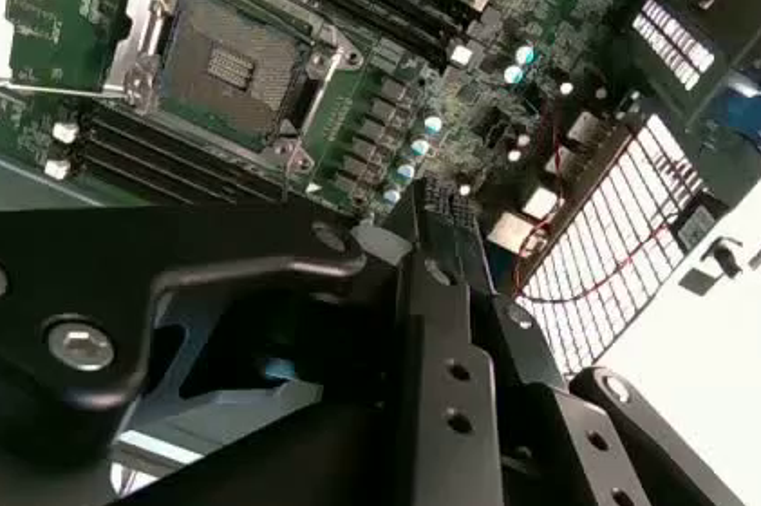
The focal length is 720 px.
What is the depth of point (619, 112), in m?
0.301
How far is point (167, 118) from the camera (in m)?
0.337
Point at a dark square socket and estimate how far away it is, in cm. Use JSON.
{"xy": [234, 62], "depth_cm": 31.9}
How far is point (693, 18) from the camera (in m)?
0.243
